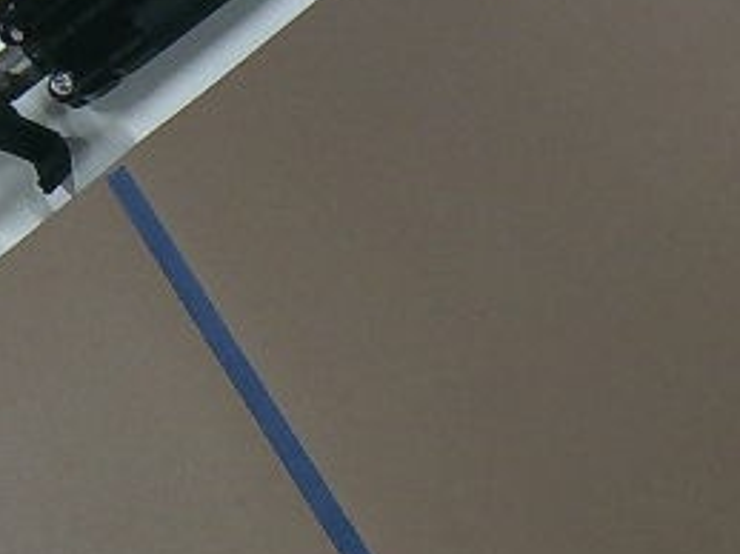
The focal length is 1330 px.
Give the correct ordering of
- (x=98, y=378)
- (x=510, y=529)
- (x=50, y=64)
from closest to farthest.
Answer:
1. (x=510, y=529)
2. (x=98, y=378)
3. (x=50, y=64)

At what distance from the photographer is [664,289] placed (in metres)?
0.474

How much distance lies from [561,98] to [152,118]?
26.2 cm

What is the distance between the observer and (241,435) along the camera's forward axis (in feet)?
1.705

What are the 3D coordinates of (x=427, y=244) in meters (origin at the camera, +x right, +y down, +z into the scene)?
(0.022, -0.012, 0.514)

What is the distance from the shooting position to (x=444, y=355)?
49.8cm

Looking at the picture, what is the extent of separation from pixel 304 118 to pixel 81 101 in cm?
19.0

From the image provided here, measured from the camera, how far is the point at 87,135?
0.708 m

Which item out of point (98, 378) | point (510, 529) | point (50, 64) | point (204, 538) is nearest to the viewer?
point (510, 529)

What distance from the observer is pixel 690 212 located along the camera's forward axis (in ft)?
1.573

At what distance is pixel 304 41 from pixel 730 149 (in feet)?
0.598

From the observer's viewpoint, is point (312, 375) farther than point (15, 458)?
No

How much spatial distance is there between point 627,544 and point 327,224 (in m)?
0.175

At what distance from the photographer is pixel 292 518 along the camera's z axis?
501 millimetres

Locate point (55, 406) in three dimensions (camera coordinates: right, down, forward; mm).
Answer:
(-126, 53, 554)

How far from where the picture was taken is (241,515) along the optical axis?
1.672 feet

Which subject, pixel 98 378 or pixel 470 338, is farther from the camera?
pixel 98 378

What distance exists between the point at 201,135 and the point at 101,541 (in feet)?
0.555

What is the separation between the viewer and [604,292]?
48.2 cm

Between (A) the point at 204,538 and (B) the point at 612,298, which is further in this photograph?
(A) the point at 204,538

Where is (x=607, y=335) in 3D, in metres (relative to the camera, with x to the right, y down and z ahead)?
(0.086, 0.021, 0.477)

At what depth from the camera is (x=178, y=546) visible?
516mm

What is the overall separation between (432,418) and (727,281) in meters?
0.119
